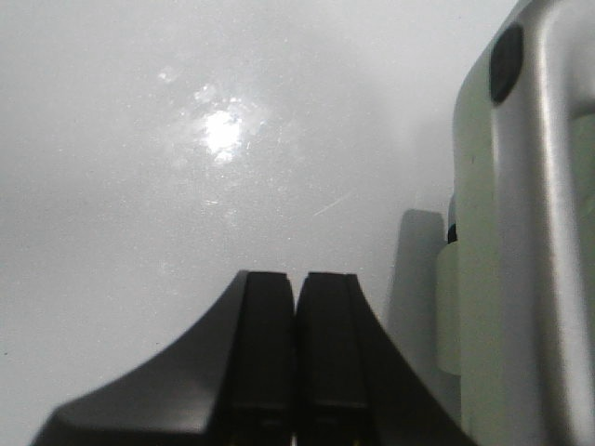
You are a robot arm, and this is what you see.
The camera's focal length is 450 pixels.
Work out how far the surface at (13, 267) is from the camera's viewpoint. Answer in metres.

0.289 metres

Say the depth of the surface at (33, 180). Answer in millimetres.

308 millimetres

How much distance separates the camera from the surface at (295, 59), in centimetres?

38.2 centimetres

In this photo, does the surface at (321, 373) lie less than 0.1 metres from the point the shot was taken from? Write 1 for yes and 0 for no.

1

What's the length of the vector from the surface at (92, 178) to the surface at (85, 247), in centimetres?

4.9 centimetres

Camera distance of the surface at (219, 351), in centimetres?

8.0 centimetres

